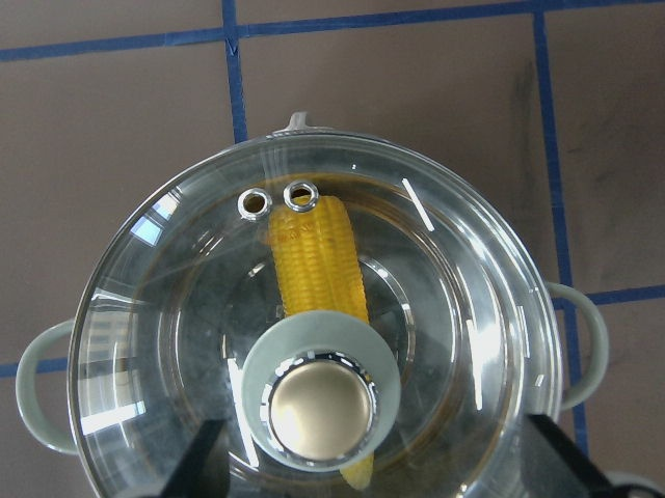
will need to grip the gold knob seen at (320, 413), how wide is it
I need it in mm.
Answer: 38
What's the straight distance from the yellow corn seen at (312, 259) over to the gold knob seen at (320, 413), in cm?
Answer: 11.2
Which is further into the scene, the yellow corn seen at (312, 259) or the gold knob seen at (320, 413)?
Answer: yellow corn
